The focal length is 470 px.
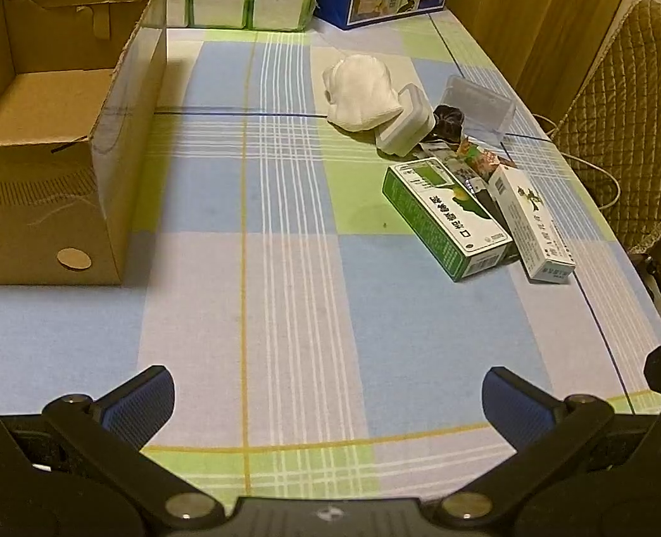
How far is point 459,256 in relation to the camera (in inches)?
14.19

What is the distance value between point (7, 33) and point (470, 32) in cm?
87.2

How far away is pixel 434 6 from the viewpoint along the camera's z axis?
2.535 ft

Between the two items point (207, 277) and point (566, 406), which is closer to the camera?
point (566, 406)

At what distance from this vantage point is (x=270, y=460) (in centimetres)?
26.4

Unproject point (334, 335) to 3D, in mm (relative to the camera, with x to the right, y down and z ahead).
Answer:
(3, 47, 328)

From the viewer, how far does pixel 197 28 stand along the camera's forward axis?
0.601 meters

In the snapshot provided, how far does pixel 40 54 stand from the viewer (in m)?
0.461

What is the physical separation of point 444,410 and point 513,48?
3.089ft

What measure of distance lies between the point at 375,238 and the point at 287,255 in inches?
3.08

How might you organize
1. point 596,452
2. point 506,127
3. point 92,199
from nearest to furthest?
1. point 596,452
2. point 92,199
3. point 506,127

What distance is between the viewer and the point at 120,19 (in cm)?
45.4

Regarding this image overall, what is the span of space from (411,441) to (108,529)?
258mm

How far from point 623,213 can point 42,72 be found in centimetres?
106.1

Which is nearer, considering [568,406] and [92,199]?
[568,406]

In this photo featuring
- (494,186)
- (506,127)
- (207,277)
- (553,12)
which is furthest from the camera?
(553,12)

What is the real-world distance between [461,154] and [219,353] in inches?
12.81

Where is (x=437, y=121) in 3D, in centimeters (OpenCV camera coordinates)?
(11.4, -15.5, 47.6)

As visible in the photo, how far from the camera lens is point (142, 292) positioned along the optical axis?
323 millimetres

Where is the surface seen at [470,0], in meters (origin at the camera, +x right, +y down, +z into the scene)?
(0.290, -0.552, 0.836)

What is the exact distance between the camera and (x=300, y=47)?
60.0 centimetres

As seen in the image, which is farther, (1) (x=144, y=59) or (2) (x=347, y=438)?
(1) (x=144, y=59)

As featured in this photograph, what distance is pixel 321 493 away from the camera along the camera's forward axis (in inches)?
10.09
